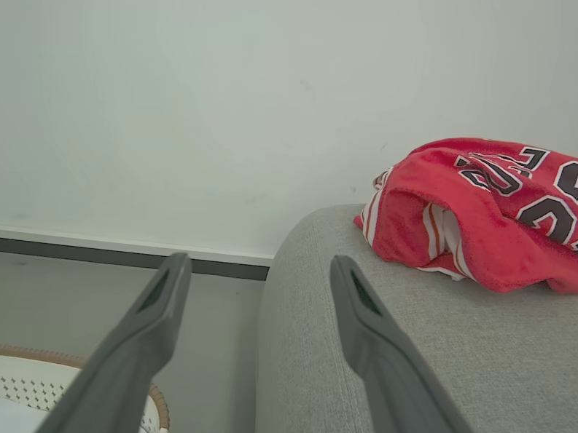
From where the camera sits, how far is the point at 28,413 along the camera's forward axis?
418 millimetres

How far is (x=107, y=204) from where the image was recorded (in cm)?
69.3

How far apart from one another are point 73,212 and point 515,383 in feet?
2.492

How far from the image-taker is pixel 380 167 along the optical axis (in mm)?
683

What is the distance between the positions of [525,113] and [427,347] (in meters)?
0.569

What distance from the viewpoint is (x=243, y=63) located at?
1.921 ft

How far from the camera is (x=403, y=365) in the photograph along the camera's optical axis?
0.239 ft

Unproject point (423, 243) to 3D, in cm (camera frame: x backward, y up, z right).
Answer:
(-31.9, -2.4, 11.7)

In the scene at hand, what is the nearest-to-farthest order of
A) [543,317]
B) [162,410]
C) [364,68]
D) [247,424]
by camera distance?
1. [543,317]
2. [162,410]
3. [247,424]
4. [364,68]

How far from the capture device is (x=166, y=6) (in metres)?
0.540

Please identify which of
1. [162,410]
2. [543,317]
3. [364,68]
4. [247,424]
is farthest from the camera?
[364,68]

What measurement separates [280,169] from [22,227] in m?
0.555

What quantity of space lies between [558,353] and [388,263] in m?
0.141

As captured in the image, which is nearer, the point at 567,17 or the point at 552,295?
the point at 552,295

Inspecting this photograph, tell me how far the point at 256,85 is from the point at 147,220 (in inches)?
13.59

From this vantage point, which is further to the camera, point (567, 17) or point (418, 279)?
point (567, 17)

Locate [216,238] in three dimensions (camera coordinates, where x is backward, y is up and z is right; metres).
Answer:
(-0.743, -0.046, -0.154)

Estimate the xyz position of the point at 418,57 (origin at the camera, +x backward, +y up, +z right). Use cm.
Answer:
(-59.6, 25.4, 20.5)

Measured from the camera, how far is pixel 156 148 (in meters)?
0.643

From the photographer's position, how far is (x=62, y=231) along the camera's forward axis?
2.347 ft

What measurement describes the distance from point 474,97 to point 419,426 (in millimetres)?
681

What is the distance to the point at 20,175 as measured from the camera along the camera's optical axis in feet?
2.143

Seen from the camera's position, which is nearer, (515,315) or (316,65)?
(515,315)
